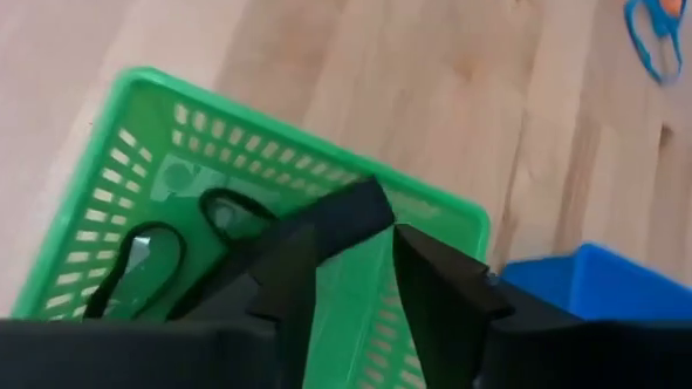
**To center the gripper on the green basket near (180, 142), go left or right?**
left

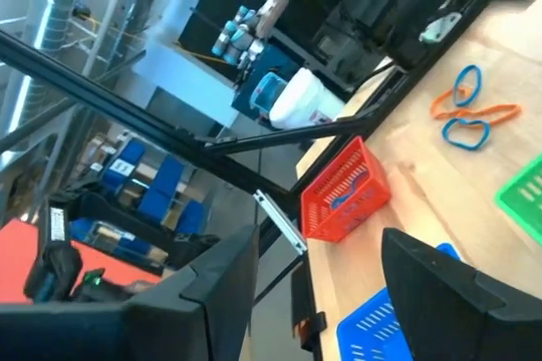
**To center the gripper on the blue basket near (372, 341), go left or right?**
right

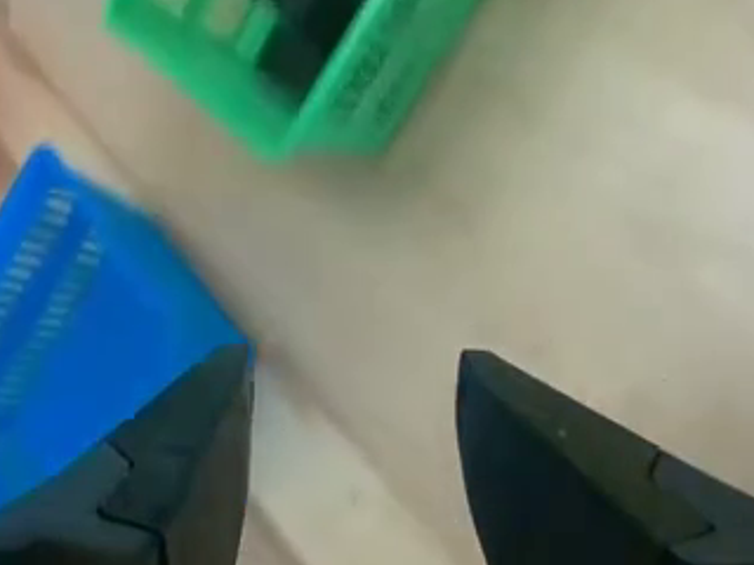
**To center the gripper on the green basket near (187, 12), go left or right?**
left

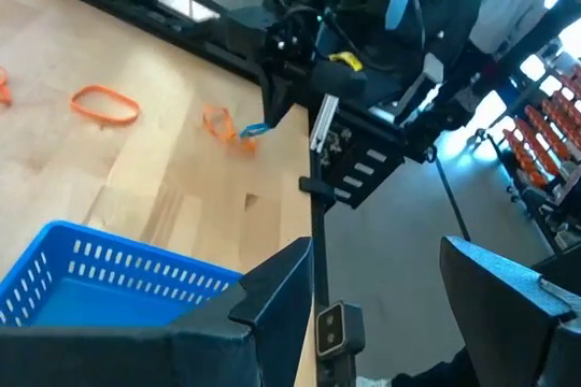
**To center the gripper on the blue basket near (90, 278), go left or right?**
left

